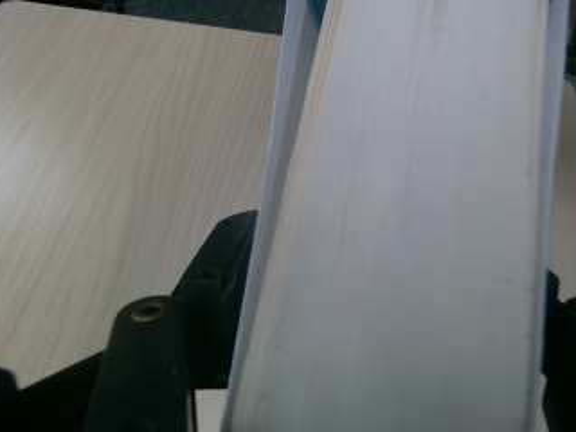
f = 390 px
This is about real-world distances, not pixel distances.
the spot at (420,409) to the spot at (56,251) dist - 0.337 metres
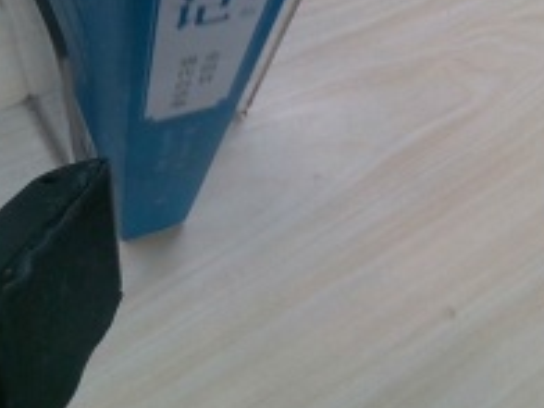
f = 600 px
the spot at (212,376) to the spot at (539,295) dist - 0.161 metres
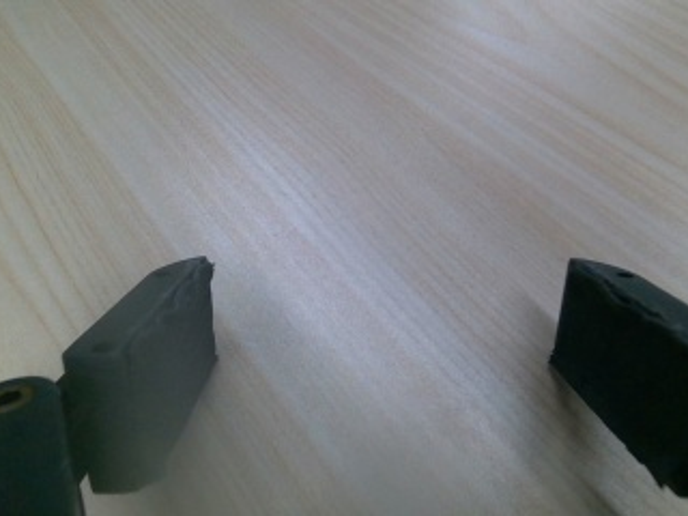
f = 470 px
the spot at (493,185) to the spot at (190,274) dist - 0.085 metres
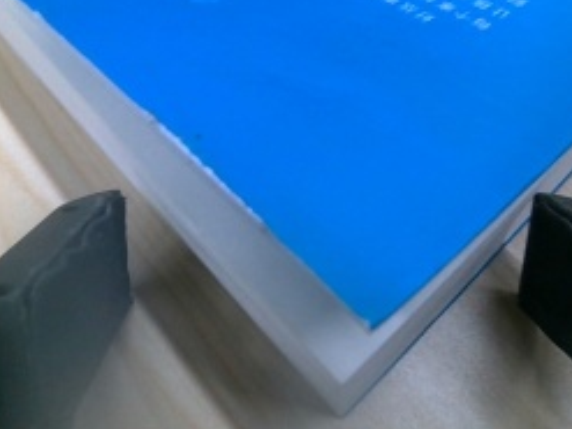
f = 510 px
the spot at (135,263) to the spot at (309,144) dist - 0.060 metres
